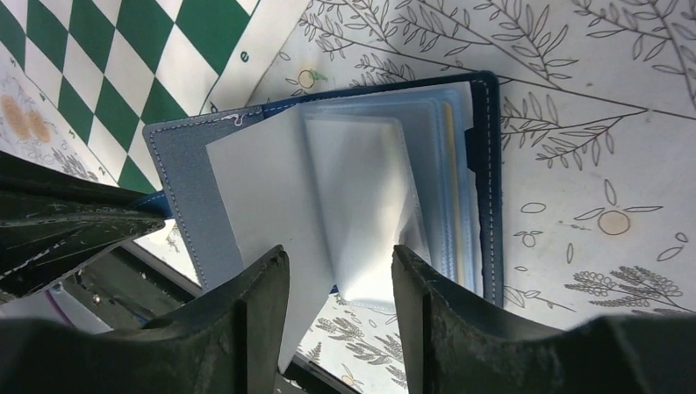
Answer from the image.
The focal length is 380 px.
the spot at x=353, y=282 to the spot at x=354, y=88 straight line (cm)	9
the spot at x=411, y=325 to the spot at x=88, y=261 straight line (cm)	19
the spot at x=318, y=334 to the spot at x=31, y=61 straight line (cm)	29
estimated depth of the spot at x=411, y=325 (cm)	11
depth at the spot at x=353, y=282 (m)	0.18
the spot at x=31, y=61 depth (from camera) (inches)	11
